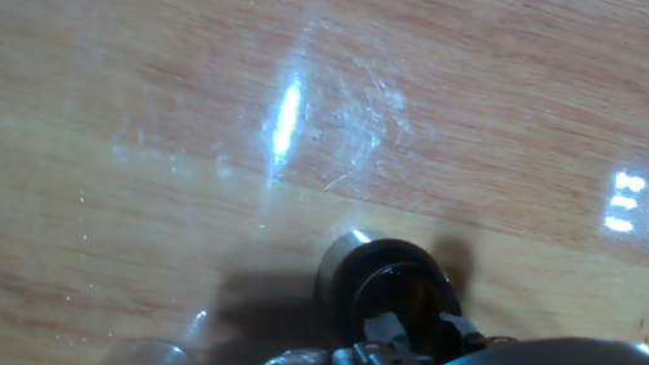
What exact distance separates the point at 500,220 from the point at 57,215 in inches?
9.63

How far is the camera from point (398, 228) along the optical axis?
324 millimetres

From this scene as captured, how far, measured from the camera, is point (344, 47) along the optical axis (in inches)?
12.74

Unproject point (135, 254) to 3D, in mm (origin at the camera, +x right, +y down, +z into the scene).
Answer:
(-103, 40, 312)

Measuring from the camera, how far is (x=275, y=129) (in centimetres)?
32.0

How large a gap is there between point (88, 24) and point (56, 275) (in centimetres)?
13.6

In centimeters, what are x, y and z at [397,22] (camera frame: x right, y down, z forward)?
(4.1, -9.0, 32.6)

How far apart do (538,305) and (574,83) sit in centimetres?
12.9

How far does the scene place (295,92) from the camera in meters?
0.321

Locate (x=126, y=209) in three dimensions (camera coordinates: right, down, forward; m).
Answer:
(-0.108, 0.015, 0.312)

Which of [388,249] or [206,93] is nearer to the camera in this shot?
[388,249]

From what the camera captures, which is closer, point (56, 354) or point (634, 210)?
point (56, 354)

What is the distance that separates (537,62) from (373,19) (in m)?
0.097

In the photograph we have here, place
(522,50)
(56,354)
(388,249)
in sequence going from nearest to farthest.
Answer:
1. (388,249)
2. (56,354)
3. (522,50)

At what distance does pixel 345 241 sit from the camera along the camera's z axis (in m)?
0.315

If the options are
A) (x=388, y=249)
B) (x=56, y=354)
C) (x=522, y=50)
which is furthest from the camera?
(x=522, y=50)

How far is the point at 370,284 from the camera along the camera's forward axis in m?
0.229

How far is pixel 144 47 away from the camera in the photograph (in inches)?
12.39

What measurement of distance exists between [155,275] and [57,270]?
0.170 feet

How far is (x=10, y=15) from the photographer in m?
0.309

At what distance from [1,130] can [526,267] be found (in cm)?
29.8

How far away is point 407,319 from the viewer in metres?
0.230

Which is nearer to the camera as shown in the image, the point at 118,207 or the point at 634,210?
the point at 118,207
